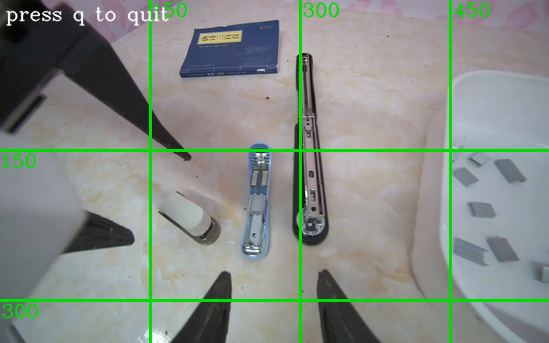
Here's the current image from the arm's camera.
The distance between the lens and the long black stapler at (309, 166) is 20.8 cm.
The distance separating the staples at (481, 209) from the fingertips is 22.8 cm.
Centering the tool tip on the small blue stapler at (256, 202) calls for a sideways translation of 1.5 cm left.
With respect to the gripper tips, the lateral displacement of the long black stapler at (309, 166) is 4.2 cm right.
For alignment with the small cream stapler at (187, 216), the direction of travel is left.
